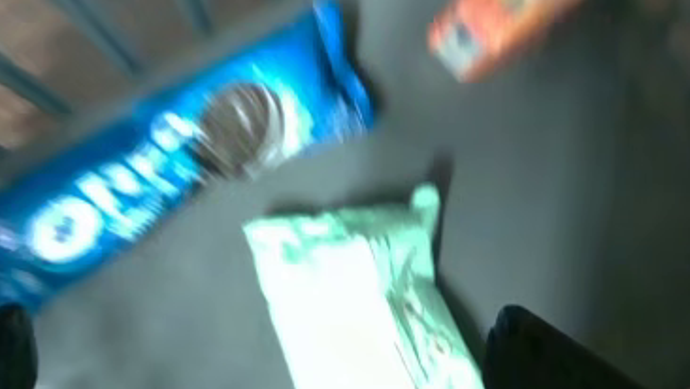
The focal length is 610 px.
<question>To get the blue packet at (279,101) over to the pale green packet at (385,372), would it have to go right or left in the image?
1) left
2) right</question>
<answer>2</answer>
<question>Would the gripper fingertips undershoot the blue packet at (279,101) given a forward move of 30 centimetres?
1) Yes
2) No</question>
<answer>2</answer>
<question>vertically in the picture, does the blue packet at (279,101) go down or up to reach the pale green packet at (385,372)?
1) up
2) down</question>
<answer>2</answer>
